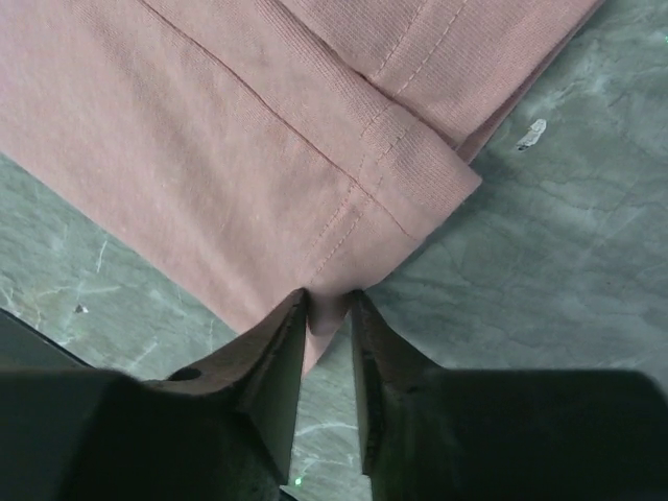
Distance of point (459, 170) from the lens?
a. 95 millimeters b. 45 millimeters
a.

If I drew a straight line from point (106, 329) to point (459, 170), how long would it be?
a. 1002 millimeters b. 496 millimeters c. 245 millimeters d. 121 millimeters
c.

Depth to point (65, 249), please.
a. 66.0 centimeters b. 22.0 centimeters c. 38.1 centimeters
b.

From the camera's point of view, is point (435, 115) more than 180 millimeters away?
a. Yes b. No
b.

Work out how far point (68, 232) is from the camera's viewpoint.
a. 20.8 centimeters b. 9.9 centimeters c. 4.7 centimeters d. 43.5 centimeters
a.

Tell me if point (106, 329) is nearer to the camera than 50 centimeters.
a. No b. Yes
b.

